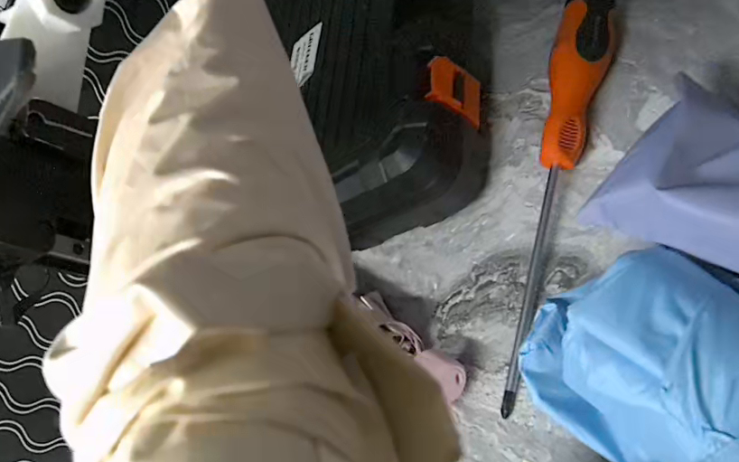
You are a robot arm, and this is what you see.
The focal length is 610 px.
Tell me which of the surface at (199, 297) and the surface at (736, 189) sits nearer to the lens.
The surface at (199, 297), by the look of it.

Need depth of the surface at (527, 113) from the camera.
The depth is 475 mm.

Which of these two is further from the camera: the surface at (403, 121), the surface at (202, 136)?
The surface at (403, 121) is further away.

which of the surface at (296, 26) and the surface at (575, 301) does the camera see from farther away
the surface at (296, 26)

In the actual world, the surface at (403, 121) is how far from the surface at (296, 26)?
My estimate is 250 mm.

I want to know how far the surface at (736, 189) is from the surface at (575, 301).
Estimated: 82 mm.

What is the direct line distance between the surface at (202, 136) and the surface at (199, 297)?
About 39 mm, straight-line.

